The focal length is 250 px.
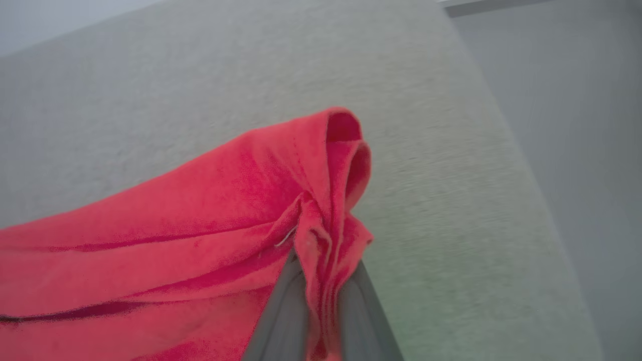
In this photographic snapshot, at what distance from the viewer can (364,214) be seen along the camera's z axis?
0.582ft

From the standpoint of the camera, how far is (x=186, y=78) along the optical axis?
224mm

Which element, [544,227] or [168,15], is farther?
[168,15]

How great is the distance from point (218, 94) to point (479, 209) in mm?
226

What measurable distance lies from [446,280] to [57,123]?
34.7 cm

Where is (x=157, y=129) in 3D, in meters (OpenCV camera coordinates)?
(-0.135, -0.042, 0.202)

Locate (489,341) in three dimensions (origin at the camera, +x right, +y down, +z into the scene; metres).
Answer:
(0.102, 0.097, 0.144)

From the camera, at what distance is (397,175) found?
0.184 metres

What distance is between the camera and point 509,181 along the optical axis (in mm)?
170

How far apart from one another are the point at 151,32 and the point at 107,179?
18.0cm

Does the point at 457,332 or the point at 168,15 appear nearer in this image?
the point at 457,332

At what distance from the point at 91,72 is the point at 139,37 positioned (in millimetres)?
62

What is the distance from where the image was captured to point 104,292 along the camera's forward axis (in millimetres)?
147

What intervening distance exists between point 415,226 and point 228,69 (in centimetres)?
20.8

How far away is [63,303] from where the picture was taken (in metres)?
0.153

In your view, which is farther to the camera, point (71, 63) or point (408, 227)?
point (71, 63)

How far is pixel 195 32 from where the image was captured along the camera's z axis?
10.01 inches

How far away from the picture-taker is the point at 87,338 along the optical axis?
14.9 centimetres

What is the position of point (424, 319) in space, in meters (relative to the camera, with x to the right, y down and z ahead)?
(0.065, 0.086, 0.152)

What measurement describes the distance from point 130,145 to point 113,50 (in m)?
0.142

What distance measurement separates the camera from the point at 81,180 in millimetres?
189
